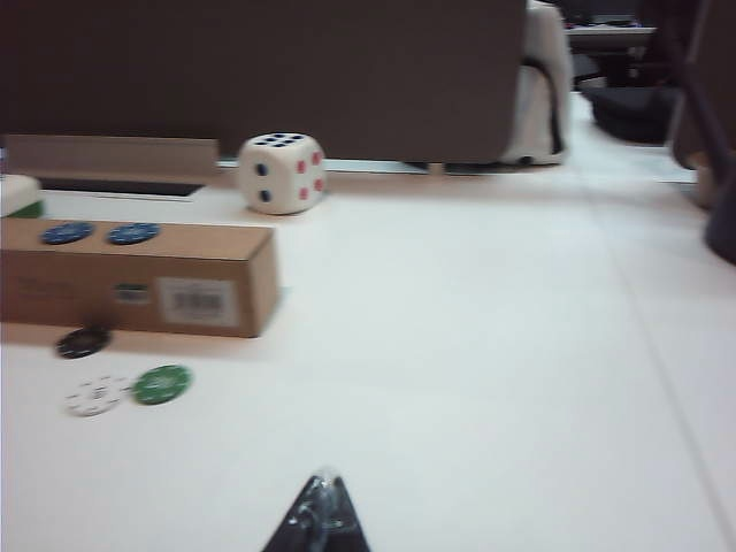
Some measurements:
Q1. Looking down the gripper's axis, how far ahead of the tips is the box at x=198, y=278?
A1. 26.7 centimeters

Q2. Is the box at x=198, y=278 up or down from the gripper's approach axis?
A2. Down

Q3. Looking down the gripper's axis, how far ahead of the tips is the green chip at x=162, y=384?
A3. 20.2 centimeters

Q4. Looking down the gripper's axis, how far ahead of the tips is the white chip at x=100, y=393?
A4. 19.3 centimeters

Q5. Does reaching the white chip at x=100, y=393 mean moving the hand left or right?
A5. Left

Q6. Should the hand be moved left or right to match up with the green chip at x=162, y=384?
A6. Left

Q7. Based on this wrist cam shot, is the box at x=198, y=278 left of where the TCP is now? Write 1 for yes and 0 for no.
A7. 1

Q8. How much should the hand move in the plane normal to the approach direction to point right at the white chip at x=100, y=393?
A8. 17.9 centimeters left; 17.1 centimeters down

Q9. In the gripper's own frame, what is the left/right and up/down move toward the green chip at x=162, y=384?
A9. 14.0 centimeters left; 17.0 centimeters down

